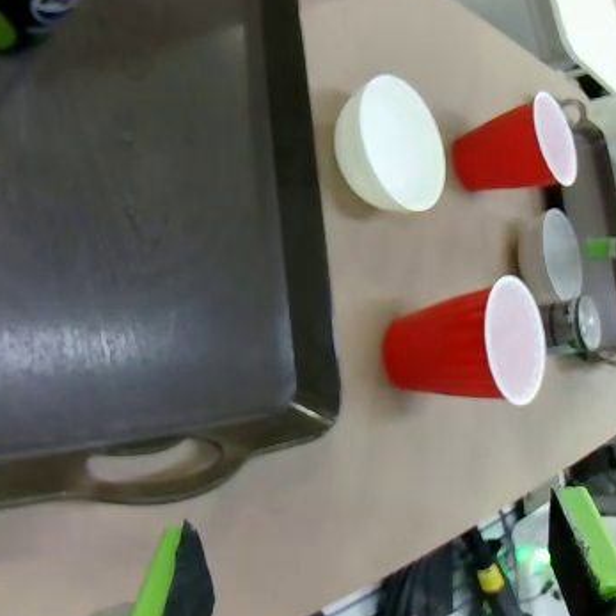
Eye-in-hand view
Of the white bowl at (387, 137) and the tray at (110, 276), the one in front from the camera's view is the tray.
A grasp on the red cup at (478, 343) requires a jaw opening of about 3 in.
The estimated length of the red cup at (478, 343) is 5 in.
Looking through the camera, the red cup at (478, 343) is about 18 in away.
